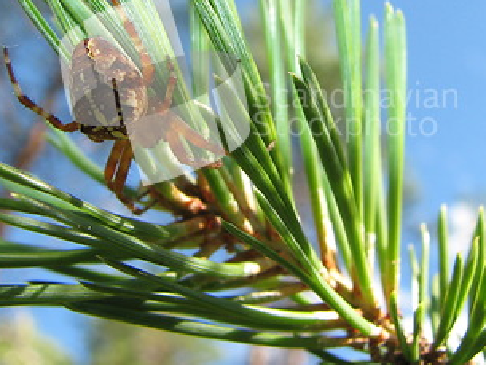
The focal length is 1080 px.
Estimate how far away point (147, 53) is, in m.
0.129
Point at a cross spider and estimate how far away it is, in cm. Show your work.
Pixel: (120, 105)
Edges: (5, 48), (198, 168)
Apparent size = sqrt((198 - 5)^2 + (168 - 48)^2) = 227 px
Real size: about 2.7 cm
Depth = focal length * real size / apparent size = 1080 * 2.7 / 227 = 12.8 cm
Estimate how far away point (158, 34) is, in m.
0.128
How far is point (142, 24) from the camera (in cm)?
12.6
